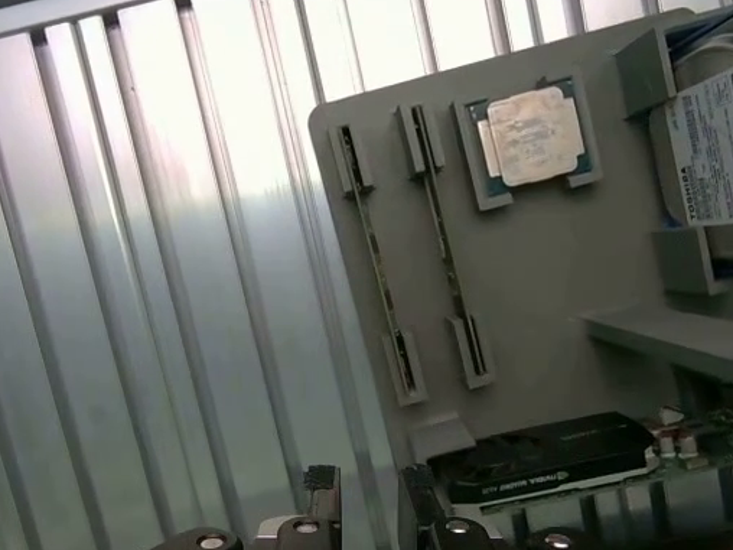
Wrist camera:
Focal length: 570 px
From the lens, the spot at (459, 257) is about 30.3 cm away.
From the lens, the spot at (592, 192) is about 30.4 cm away.
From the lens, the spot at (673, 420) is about 27.6 cm away.
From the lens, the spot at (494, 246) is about 30.3 cm away.
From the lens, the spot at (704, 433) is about 24.8 cm away.
